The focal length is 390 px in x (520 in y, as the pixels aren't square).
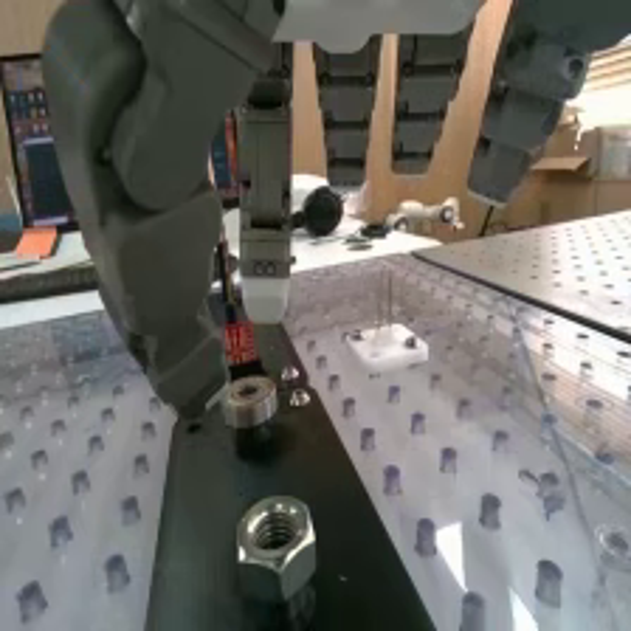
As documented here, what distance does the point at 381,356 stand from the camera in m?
0.22

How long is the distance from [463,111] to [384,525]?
3088 millimetres

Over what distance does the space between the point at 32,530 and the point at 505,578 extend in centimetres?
16.2

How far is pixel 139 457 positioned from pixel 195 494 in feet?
0.17

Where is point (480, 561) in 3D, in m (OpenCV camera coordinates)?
(0.047, 0.055, 0.113)

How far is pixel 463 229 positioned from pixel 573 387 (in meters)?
3.00

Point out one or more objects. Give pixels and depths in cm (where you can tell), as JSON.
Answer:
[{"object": "large hex nut", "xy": [277, 547]}, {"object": "black plate", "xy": [212, 528], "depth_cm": 12.3}, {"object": "bearing", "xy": [252, 401], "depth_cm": 15.3}]

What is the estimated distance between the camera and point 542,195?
9.014ft

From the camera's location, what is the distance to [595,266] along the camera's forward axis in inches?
13.54

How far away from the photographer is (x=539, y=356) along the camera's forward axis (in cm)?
21.2

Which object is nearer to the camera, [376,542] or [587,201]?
[376,542]

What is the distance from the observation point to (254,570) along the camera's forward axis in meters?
0.09

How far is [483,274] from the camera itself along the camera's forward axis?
0.36 m

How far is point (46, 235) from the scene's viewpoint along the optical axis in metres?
0.92

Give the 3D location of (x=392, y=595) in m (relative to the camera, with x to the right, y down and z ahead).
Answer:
(0.019, 0.054, 0.098)

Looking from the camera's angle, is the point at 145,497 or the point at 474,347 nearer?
the point at 145,497

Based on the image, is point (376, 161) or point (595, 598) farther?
point (376, 161)

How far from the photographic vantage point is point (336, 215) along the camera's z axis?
1.02 metres
